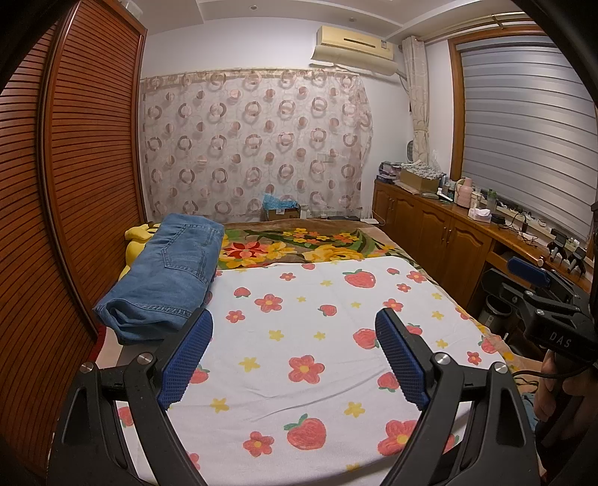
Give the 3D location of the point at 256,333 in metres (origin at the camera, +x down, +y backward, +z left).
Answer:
(0.130, -0.351, 0.059)

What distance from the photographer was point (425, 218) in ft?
4.927

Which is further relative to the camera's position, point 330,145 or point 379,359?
point 330,145

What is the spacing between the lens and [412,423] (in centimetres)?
19.9

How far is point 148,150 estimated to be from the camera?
1659mm

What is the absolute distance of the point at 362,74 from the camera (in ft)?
5.480

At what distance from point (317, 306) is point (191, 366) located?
0.349 m

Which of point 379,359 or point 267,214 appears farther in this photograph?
point 267,214

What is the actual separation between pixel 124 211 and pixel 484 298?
2118mm

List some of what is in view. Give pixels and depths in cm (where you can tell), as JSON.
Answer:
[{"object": "jeans", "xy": [168, 276], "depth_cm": 32.8}, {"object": "yellow plush toy", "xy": [136, 239], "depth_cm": 86.0}, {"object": "white sheet", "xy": [318, 299], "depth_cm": 43.7}, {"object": "slatted wooden wardrobe", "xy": [75, 186]}]

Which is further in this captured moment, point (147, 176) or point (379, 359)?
point (147, 176)

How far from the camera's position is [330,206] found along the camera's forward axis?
7.111 feet

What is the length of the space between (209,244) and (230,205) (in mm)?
1721

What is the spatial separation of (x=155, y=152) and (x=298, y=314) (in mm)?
2060

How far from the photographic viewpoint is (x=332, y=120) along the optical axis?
1.844m

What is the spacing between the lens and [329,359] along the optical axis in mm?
308

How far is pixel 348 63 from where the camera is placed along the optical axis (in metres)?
1.551

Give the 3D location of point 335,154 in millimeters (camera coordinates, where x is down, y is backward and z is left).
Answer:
(-887, -1976, -382)
